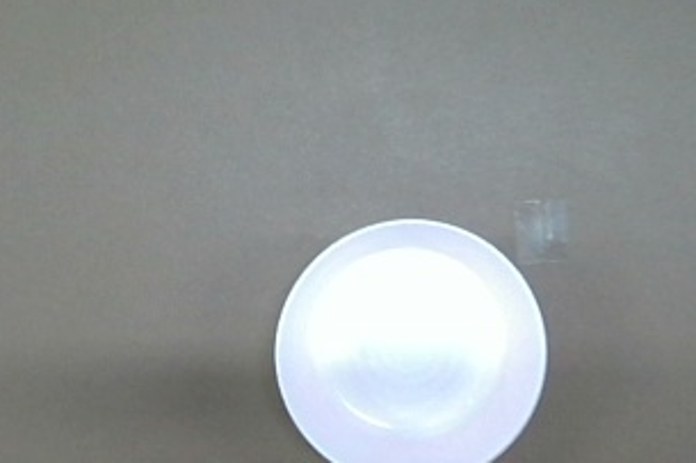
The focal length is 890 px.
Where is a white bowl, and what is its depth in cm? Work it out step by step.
Pixel: (409, 336)
Edges: (316, 258), (506, 449)
Size in pixels = sqrt((506 - 316)**2 + (449 - 258)**2) = 269 px
True size ~ 12.8 cm
Depth = focal length * true size / size in pixels = 890 * 12.8 / 269 = 42.3 cm
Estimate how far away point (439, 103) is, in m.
0.417
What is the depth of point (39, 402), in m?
0.446
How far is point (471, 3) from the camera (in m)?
0.410
